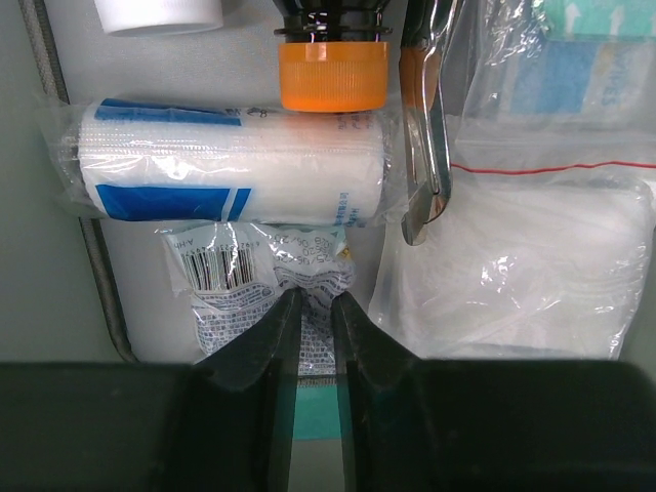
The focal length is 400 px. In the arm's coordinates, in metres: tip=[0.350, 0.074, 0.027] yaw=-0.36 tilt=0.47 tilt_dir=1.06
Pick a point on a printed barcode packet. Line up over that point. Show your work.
Printed barcode packet: at (220, 275)
Spot straight below the gripper: (316, 298)
Offset right in the image ≈ -0.033 m
Offset up in the image ≈ 0.014 m
Image right, in the arm's axes = (cos(yaw), sin(yaw)) = (cos(-0.36), sin(-0.36)) = (0.936, -0.352)
Image up, in the arm's axes = (-sin(yaw), cos(yaw)) = (0.352, 0.936)
Move = offset right * image right + offset up * image up = -0.033 * (0.936, -0.352) + 0.014 * (0.352, 0.936) = (-0.026, 0.025) m
Goal = tip + move = (0.350, 0.074) + (-0.026, 0.025) = (0.324, 0.099) m
Distance to move = sqrt((-0.026)^2 + 0.025^2) = 0.036 m
Lined up to begin with (within 0.02 m)? 0.036 >= 0.02, so no
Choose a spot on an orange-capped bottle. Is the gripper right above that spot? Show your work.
Orange-capped bottle: at (333, 72)
Spot straight below the gripper: (316, 298)
Offset right in the image ≈ 0.003 m
Offset up in the image ≈ 0.077 m
Image right, in the arm's axes = (cos(yaw), sin(yaw)) = (cos(-0.36), sin(-0.36)) = (0.936, -0.352)
Image up, in the arm's axes = (-sin(yaw), cos(yaw)) = (0.352, 0.936)
Move = offset right * image right + offset up * image up = 0.003 * (0.936, -0.352) + 0.077 * (0.352, 0.936) = (0.030, 0.071) m
Goal = tip + move = (0.350, 0.074) + (0.030, 0.071) = (0.380, 0.145) m
Distance to move = sqrt(0.030^2 + 0.071^2) = 0.077 m
Lined up (within 0.02 m)? 0.077 >= 0.02, so no
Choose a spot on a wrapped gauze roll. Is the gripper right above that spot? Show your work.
Wrapped gauze roll: at (226, 164)
Spot straight below the gripper: (316, 298)
Offset right in the image ≈ -0.025 m
Offset up in the image ≈ 0.055 m
Image right, in the arm's axes = (cos(yaw), sin(yaw)) = (cos(-0.36), sin(-0.36)) = (0.936, -0.352)
Image up, in the arm's axes = (-sin(yaw), cos(yaw)) = (0.352, 0.936)
Move = offset right * image right + offset up * image up = -0.025 * (0.936, -0.352) + 0.055 * (0.352, 0.936) = (-0.004, 0.060) m
Goal = tip + move = (0.350, 0.074) + (-0.004, 0.060) = (0.346, 0.134) m
Distance to move = sqrt((-0.004)^2 + 0.060^2) = 0.060 m
Lined up (within 0.02 m)? 0.060 >= 0.02, so no
